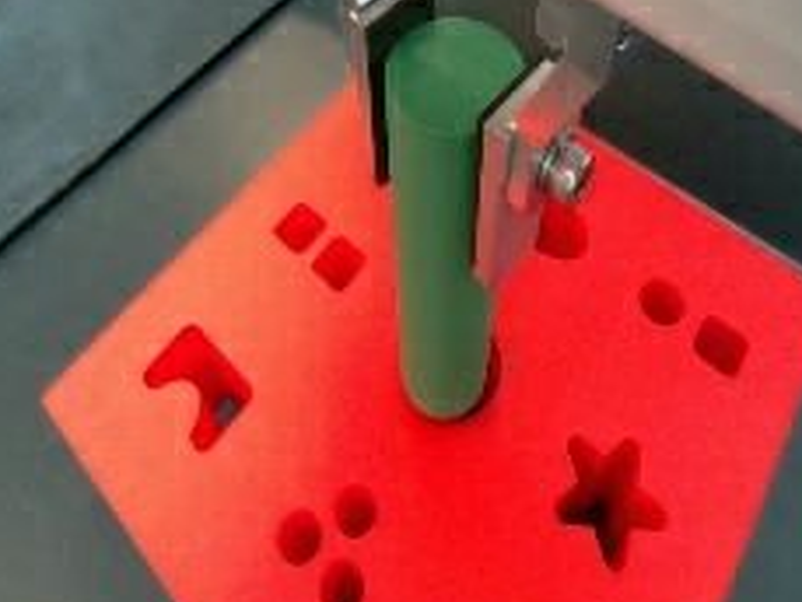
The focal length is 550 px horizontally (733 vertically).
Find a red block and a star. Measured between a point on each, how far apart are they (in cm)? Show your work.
Red block: at (344, 554), depth ~ 18.2 cm
Star: at (607, 498), depth ~ 21.5 cm
Offset in the image plane ~ 9.9 cm
Depth offset = 21.5 - 18.2 = 3.3 cm
Straight-line distance = sqrt(offset in the image plane**2 + depth offset**2) = sqrt(9.9**2 + 3.3**2) = 10.4 cm
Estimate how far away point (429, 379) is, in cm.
17.5
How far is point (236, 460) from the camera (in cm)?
19.7
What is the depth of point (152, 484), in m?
0.194
